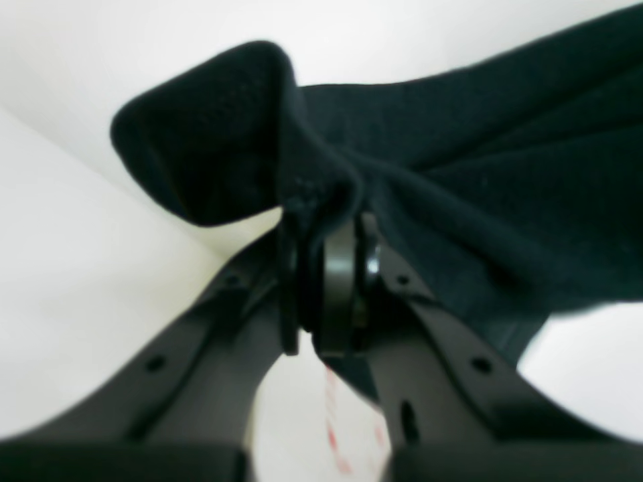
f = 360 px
Question: quick check: point [588, 336] or point [100, 288] closer to cam?
Answer: point [588, 336]

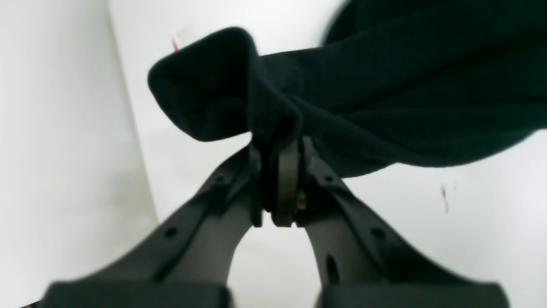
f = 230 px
Question: quick check: point [525, 227] or point [61, 128] closer to cam?
Answer: point [525, 227]

